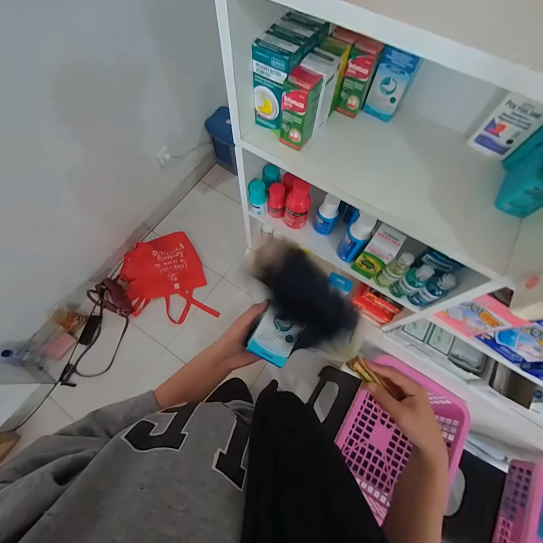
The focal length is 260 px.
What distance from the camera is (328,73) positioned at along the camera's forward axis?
1.257ft

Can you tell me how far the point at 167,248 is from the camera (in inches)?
58.15

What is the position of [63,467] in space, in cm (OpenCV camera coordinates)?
(-16.3, 15.4, 20.3)

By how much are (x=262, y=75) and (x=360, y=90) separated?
6.82 inches

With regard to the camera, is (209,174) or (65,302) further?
(209,174)

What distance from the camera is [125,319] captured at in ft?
4.62

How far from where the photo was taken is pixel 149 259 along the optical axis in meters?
1.44

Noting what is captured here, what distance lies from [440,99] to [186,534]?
2.637 feet

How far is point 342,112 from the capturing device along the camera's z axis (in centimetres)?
49.5

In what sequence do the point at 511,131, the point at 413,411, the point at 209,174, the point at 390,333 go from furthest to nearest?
1. the point at 209,174
2. the point at 390,333
3. the point at 511,131
4. the point at 413,411

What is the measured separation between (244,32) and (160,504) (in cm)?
52.1

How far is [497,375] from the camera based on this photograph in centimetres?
71.1

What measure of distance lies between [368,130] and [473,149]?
19.1 centimetres

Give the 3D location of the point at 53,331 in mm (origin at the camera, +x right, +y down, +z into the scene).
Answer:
(-1181, 326, 1398)

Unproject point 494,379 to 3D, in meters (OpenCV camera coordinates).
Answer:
(0.616, 0.299, 0.714)

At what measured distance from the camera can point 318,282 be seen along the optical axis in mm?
365

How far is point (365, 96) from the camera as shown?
18.76 inches

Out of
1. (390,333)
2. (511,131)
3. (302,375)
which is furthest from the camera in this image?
(302,375)

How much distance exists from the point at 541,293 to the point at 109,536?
496 mm

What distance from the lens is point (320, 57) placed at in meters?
0.39

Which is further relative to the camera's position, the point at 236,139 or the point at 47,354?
the point at 47,354

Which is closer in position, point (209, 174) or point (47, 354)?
point (47, 354)

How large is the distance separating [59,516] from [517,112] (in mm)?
692
